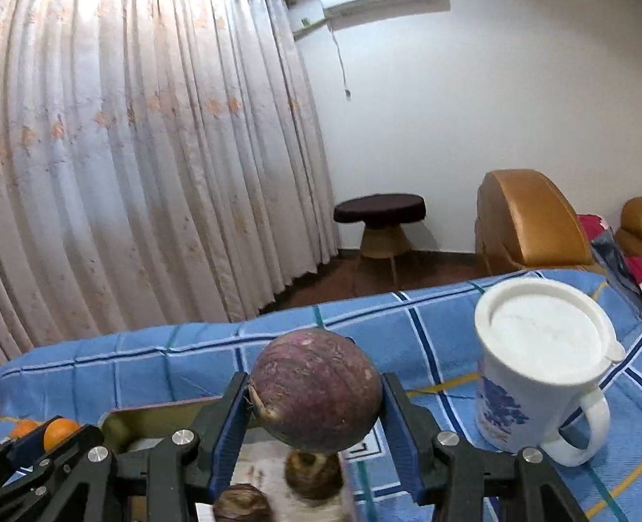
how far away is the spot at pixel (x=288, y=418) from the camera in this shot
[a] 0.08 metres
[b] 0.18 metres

[a] 0.08 metres

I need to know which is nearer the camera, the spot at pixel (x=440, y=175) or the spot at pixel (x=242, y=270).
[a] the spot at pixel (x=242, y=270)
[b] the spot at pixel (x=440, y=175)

[a] the spot at pixel (x=242, y=270)

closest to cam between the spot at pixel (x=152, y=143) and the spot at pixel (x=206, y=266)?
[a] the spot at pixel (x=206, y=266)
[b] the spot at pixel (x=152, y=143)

[b] the spot at pixel (x=152, y=143)

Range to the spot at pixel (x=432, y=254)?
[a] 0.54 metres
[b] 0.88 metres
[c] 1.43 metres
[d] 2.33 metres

[d] 2.33 metres

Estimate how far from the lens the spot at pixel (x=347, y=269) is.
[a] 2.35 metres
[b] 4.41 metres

[a] 2.35 metres

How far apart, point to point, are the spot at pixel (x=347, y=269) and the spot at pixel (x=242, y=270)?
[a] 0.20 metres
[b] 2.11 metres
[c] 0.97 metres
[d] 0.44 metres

[c] 0.97 metres

